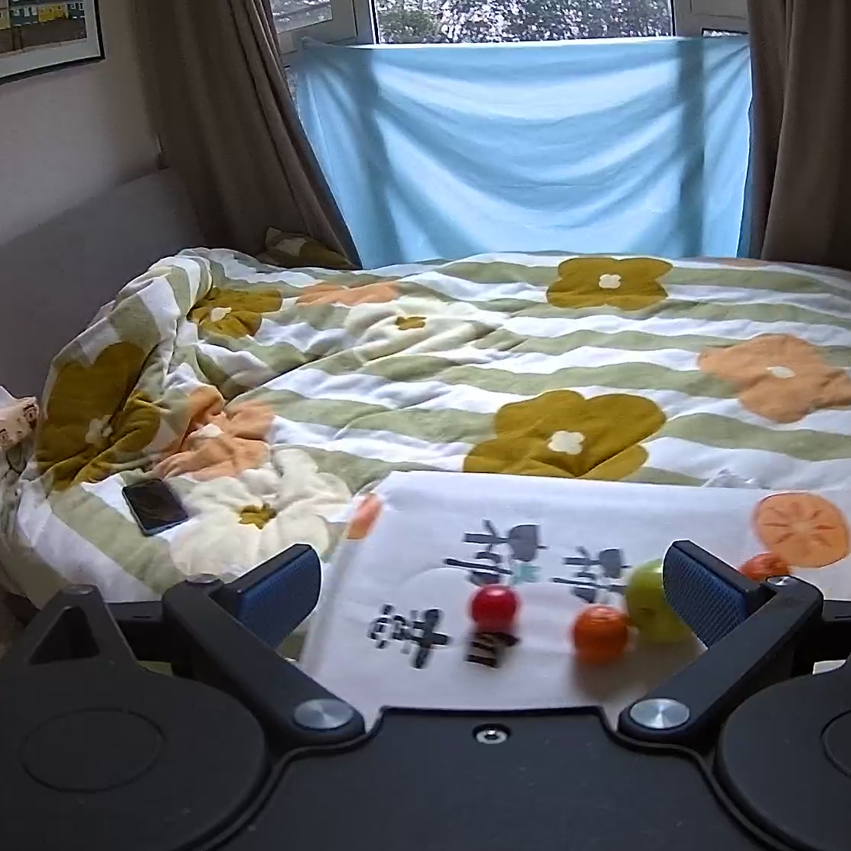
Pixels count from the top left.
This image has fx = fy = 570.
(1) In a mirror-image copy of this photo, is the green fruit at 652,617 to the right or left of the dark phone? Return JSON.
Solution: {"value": "left"}
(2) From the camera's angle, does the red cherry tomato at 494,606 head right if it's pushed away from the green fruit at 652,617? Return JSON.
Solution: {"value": "no"}
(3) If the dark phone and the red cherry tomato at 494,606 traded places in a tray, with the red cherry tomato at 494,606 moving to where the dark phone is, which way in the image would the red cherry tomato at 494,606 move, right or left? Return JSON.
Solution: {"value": "left"}
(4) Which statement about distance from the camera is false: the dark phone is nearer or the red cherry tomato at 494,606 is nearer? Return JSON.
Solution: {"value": "the dark phone is nearer"}
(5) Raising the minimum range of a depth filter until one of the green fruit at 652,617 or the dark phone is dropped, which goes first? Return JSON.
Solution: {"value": "the green fruit"}
